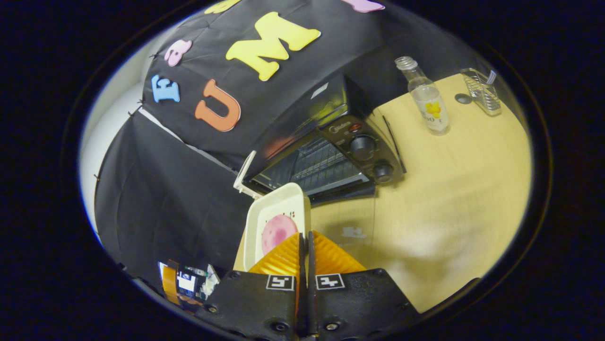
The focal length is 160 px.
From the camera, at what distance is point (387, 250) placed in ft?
0.662

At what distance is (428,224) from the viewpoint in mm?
170

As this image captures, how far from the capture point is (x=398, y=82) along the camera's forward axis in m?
0.378

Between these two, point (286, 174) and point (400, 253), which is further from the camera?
point (286, 174)

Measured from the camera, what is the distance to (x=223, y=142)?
0.793 m

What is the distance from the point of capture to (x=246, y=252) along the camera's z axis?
197mm

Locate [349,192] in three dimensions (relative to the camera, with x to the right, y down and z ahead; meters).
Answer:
(0.098, 0.045, 0.316)

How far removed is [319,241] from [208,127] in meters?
0.884

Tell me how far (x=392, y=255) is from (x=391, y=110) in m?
0.444

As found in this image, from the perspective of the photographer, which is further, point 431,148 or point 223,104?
point 223,104

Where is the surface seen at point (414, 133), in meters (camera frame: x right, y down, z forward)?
(0.262, -0.108, 0.278)

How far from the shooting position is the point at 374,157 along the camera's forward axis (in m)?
0.220

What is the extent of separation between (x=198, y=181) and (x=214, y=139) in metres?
0.399

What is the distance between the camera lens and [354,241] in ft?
0.864

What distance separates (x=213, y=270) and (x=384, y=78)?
5.525ft

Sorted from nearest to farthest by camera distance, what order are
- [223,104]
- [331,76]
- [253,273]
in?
[253,273] < [331,76] < [223,104]

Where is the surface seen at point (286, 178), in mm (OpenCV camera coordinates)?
(-55, 17, 473)

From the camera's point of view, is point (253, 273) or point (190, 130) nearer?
point (253, 273)

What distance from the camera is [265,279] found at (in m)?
0.061

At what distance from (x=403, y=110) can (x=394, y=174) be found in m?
0.268

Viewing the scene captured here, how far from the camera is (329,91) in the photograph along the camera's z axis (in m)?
0.259

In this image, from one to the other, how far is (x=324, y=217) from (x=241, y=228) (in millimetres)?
943

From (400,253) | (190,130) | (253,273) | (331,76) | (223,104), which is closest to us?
(253,273)
